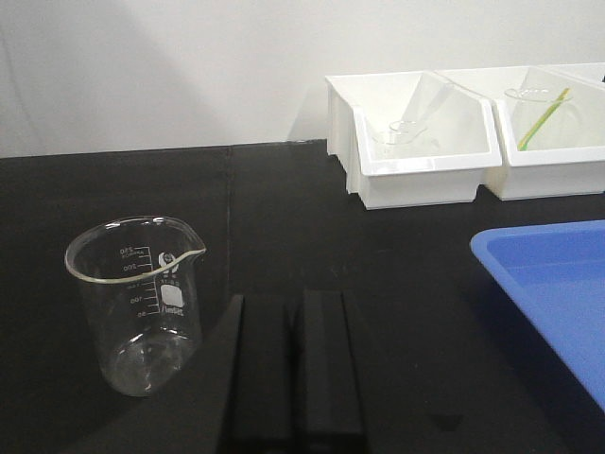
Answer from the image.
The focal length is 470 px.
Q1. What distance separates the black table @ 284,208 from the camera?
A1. Approx. 54.3 centimetres.

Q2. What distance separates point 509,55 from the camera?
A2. Approx. 74.8 centimetres.

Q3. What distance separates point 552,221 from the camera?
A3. Approx. 50.4 centimetres.

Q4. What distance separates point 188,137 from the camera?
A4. Approx. 74.5 centimetres.

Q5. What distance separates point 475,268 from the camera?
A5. Approx. 43.3 centimetres.

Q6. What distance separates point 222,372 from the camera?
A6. Approx. 8.0 centimetres.

